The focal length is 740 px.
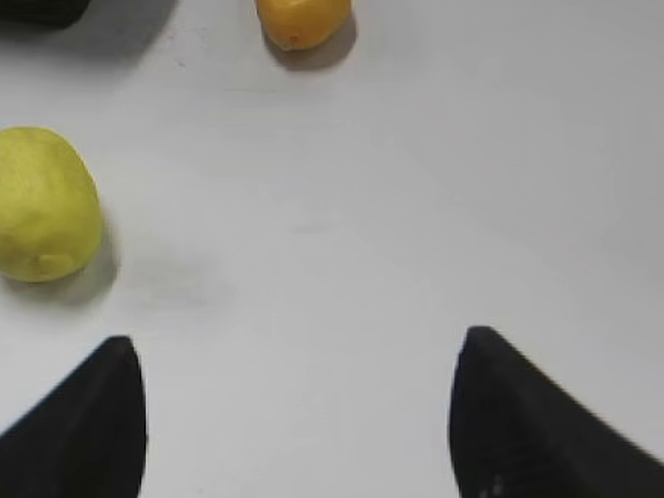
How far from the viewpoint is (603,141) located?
483mm

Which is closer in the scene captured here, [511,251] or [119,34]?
[511,251]

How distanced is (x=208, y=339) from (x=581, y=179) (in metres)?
0.248

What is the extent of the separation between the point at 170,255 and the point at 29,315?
0.076 m

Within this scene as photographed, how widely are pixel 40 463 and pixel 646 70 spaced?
20.96 inches

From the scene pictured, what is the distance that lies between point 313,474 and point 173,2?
13.19 inches

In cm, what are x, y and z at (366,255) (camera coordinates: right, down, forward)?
(1.9, 0.4, 41.1)

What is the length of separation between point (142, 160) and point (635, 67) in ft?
1.129

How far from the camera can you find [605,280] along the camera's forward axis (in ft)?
1.382

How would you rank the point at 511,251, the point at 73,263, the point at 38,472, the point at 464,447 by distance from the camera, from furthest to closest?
the point at 511,251
the point at 73,263
the point at 464,447
the point at 38,472

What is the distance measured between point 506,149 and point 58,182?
0.270m

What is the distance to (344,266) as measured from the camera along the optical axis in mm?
405

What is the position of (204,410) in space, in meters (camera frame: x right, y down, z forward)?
(-0.060, 0.076, 0.350)

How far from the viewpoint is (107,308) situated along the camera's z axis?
1.223 feet

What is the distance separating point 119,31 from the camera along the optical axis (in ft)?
1.595

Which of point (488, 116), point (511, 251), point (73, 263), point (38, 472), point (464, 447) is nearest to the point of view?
point (38, 472)

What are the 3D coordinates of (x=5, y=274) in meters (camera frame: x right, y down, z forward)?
(-0.154, 0.012, 0.350)

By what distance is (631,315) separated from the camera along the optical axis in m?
0.410

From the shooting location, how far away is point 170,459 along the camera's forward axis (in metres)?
0.335

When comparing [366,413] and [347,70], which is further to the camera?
[347,70]

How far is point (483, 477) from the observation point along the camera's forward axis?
10.7 cm

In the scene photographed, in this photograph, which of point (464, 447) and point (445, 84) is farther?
point (445, 84)

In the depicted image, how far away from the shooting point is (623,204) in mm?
455
